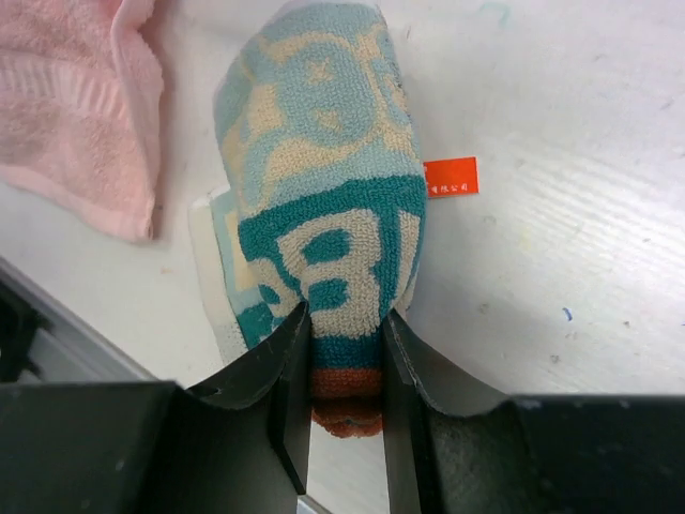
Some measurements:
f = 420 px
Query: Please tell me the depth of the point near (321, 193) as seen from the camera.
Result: 4.8 inches
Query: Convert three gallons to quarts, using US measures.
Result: 12 quarts
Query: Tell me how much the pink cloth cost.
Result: The photo doesn't show what the pink cloth cost, so I can't tell.
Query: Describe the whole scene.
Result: A dark two-fingered gripper is pinching a patterned terry cloth in teal, pale blue and cream, with a rust-coloured end and a small orange-red tag on its side. The cloth is over a whitish surface with a few small marks and specks. A pink cloth lies in the upper left, and something dark is at the left edge.
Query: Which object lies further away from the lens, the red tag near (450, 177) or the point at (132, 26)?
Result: the point at (132, 26)
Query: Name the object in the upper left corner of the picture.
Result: A pink towel
